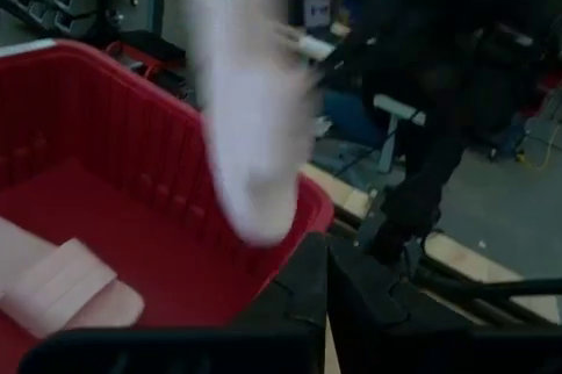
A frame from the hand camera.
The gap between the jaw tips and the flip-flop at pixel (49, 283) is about 427 mm.
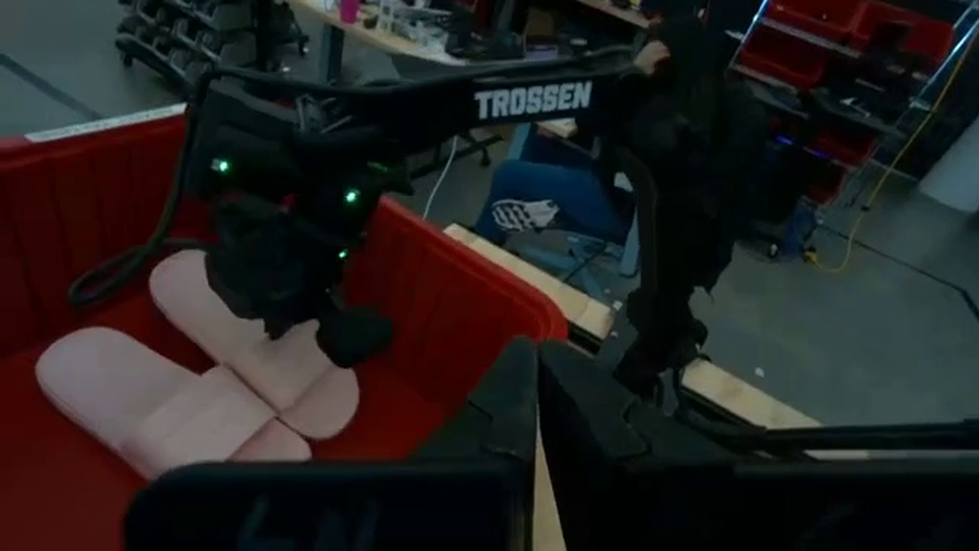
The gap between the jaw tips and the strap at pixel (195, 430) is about 416 mm.
